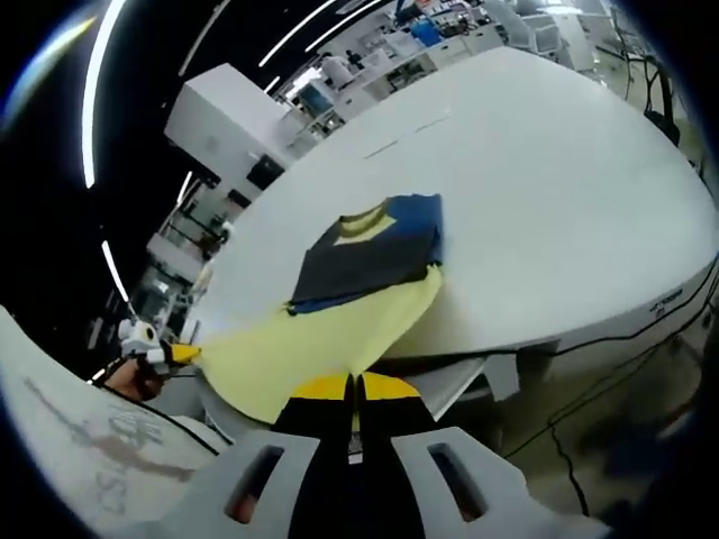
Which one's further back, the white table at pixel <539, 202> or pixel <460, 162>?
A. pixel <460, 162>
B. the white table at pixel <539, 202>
A. pixel <460, 162>
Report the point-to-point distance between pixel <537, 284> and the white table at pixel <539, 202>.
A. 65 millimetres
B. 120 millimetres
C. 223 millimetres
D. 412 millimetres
B. 120 millimetres
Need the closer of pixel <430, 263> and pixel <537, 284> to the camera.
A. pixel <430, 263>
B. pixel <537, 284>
B. pixel <537, 284>
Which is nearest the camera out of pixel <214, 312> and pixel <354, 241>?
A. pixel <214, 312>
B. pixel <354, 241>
B. pixel <354, 241>
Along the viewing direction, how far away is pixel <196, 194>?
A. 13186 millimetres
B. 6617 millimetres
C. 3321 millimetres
B. 6617 millimetres
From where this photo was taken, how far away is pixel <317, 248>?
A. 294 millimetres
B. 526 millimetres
B. 526 millimetres
